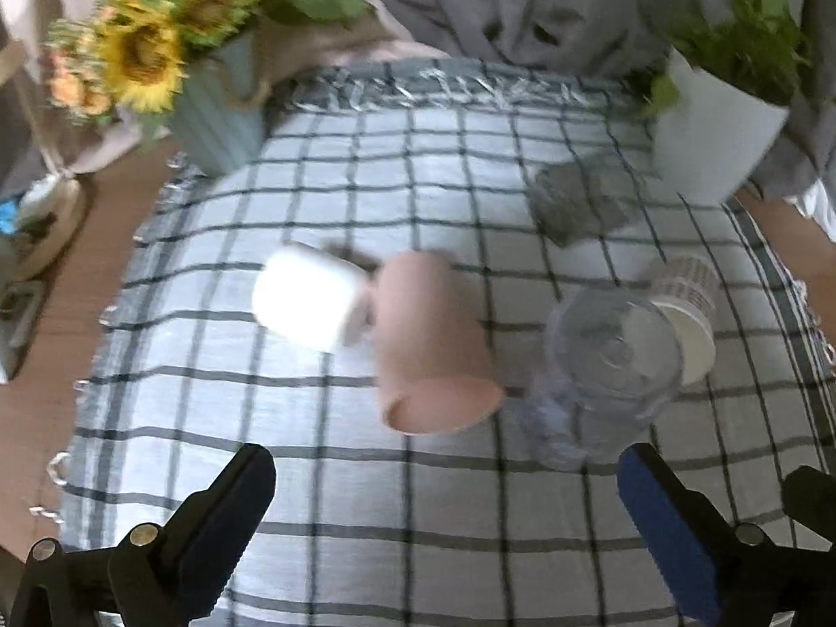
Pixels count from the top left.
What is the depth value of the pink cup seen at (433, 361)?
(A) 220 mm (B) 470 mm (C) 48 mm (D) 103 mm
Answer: A
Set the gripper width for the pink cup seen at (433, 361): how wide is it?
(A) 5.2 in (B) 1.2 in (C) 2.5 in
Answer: C
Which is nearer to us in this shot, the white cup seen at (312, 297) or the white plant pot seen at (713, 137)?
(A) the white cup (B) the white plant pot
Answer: A
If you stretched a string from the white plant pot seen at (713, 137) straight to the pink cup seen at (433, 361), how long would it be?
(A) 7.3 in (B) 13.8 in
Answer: B
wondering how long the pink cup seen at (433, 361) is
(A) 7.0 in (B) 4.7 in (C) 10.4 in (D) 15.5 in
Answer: B
